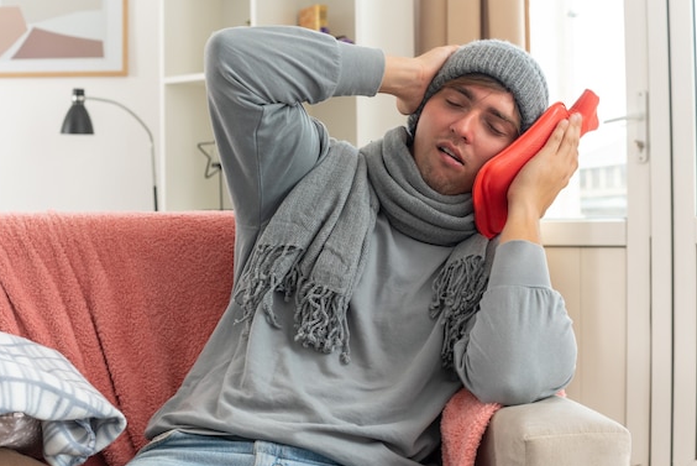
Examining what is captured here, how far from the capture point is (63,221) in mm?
1626

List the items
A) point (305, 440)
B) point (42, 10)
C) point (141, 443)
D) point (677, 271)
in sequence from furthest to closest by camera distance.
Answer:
point (42, 10) → point (677, 271) → point (141, 443) → point (305, 440)

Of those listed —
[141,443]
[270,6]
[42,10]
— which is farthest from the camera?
[42,10]

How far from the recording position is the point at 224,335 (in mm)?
1510

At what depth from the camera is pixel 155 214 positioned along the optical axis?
1.70 metres

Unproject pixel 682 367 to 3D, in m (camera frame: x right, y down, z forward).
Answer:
(0.85, 0.34, 2.25)

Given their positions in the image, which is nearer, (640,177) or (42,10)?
(640,177)

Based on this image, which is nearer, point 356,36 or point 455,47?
point 455,47

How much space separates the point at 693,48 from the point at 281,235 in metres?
1.35

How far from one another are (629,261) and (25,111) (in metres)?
2.30

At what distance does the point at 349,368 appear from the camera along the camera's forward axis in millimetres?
1427

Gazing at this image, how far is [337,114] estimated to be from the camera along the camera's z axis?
2750mm

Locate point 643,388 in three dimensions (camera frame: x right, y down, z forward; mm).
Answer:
(764, 404, 2297)

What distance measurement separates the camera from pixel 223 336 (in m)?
1.51

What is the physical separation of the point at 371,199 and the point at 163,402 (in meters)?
0.52

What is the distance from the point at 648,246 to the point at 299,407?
4.18ft

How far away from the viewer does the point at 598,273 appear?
2.34 m

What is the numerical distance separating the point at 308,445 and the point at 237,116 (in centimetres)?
53

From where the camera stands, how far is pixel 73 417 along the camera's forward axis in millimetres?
1334

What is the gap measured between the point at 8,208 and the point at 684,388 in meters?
2.48

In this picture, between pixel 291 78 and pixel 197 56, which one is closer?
pixel 291 78

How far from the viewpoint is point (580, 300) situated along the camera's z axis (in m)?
2.37

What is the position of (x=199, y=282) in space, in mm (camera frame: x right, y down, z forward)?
(-276, 92, 1659)
